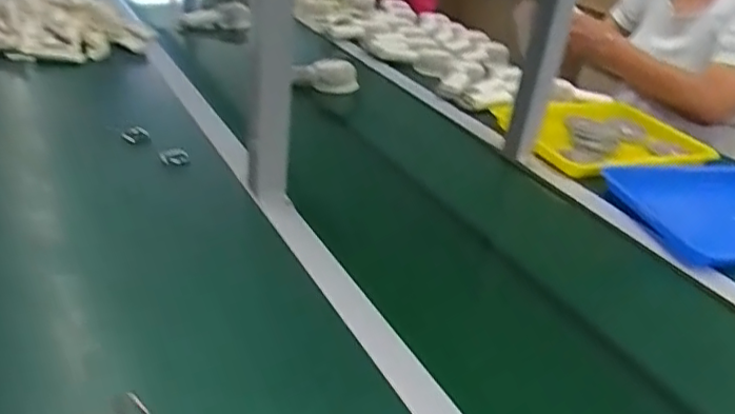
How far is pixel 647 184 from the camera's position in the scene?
3.512 ft

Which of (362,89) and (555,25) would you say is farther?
(362,89)

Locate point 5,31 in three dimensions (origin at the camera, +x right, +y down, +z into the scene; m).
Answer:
(-0.631, -0.307, 1.104)

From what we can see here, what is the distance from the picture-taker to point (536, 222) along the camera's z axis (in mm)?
1028

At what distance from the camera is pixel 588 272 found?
3.438 feet

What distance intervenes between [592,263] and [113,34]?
996 mm

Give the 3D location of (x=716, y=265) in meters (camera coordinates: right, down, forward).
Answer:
(0.448, 0.076, 0.812)

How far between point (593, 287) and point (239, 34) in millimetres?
1087

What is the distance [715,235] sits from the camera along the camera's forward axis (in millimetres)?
1105

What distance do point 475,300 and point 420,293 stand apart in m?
0.095

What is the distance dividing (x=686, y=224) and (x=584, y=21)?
0.510 m

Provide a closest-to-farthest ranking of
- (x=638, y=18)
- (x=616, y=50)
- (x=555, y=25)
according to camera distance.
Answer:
(x=555, y=25), (x=616, y=50), (x=638, y=18)

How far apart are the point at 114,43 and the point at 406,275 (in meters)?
0.740

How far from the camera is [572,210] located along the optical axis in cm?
99.6

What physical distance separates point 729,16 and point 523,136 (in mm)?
584

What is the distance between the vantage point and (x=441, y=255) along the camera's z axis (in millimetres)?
1081

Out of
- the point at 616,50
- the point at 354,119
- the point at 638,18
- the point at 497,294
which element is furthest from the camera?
the point at 638,18

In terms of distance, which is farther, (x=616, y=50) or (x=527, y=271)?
(x=616, y=50)

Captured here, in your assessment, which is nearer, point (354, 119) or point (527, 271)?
point (527, 271)

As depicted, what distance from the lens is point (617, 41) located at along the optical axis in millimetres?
1353

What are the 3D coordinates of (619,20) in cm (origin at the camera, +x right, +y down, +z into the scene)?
(64.9, -47.9, 163.4)

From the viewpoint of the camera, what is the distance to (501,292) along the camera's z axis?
41.85 inches

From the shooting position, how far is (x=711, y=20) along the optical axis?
1.321 m
